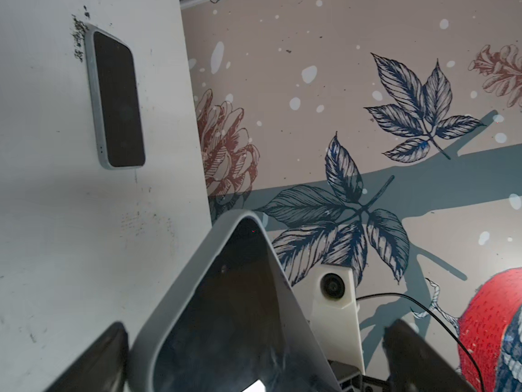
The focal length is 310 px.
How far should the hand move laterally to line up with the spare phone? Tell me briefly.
About 6.5 in to the left, I think.
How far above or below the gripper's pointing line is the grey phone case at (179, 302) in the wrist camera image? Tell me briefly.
Looks like 0.6 in up.
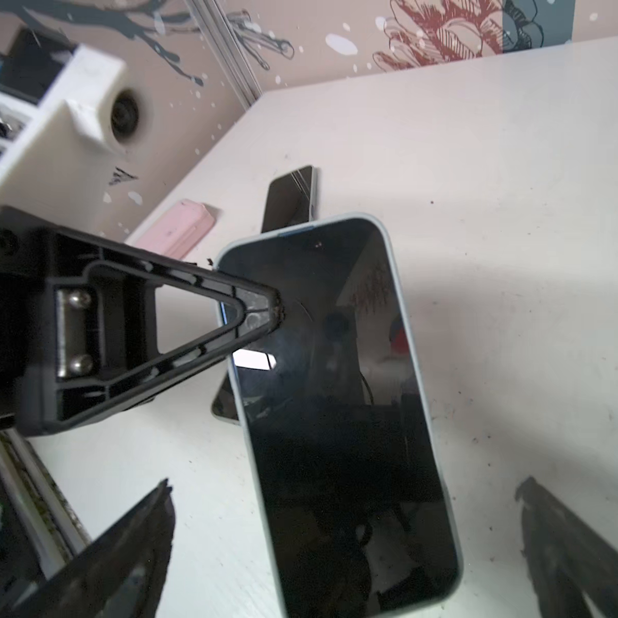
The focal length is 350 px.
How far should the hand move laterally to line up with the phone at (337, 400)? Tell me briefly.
About 0.2 in to the left, I think.
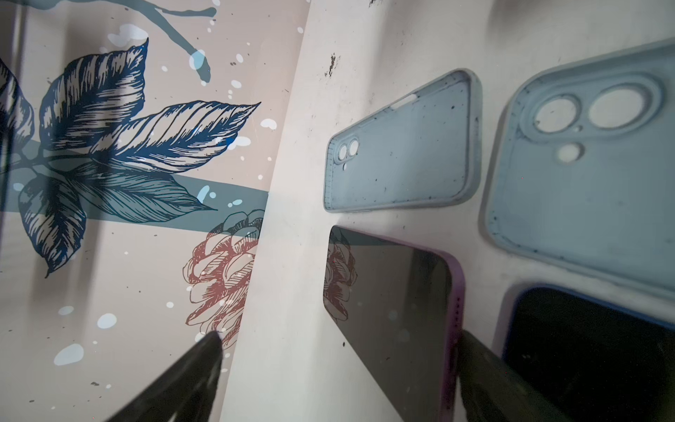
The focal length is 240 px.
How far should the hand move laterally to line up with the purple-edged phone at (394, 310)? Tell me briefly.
About 1.5 in to the right, I think.
